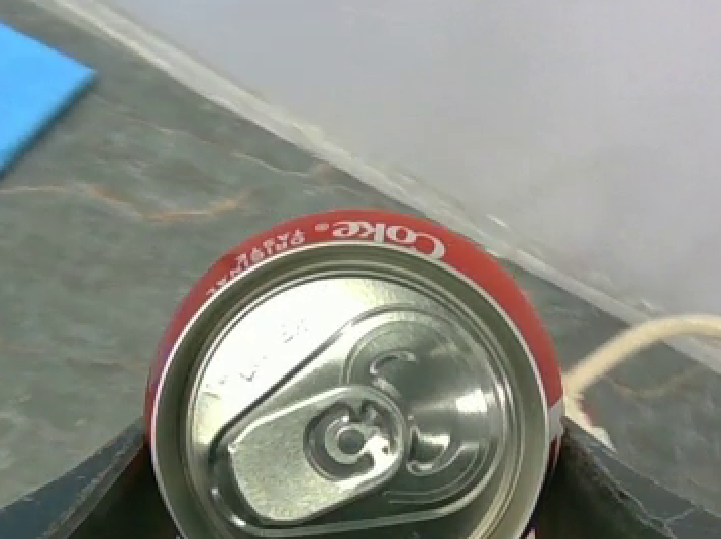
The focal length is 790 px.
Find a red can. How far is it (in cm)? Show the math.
Position in the image: (352, 412)
Edges: (159, 346), (539, 490)
Apparent size = sqrt((539 - 159)**2 + (490 - 346)**2) = 406 px
Real size ~ 5.8 cm
Distance from the camera = focal length * real size / apparent size = 790 * 5.8 / 406 = 11.3 cm
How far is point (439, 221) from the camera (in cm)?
57.4
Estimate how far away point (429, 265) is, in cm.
11.4
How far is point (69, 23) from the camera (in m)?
0.630
